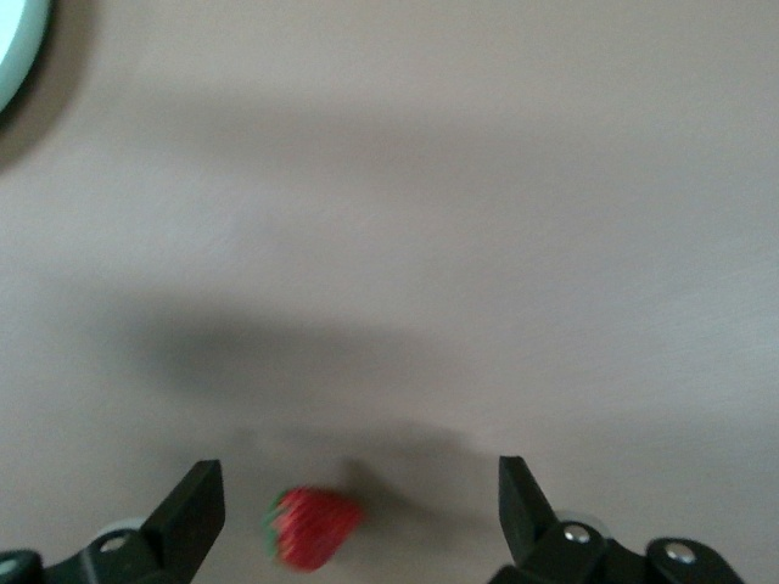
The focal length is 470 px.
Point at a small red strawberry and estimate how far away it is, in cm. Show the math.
Position in the image: (309, 522)
Endpoints: (278, 498), (337, 548)
Size in pixels = sqrt((337 - 278)^2 + (548 - 498)^2) = 77 px
Actual size ≈ 3.1 cm
Depth = focal length * actual size / size in pixels = 470 * 3.1 / 77 = 18.9 cm
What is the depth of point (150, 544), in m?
0.110
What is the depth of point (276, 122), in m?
0.228
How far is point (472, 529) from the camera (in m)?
0.190
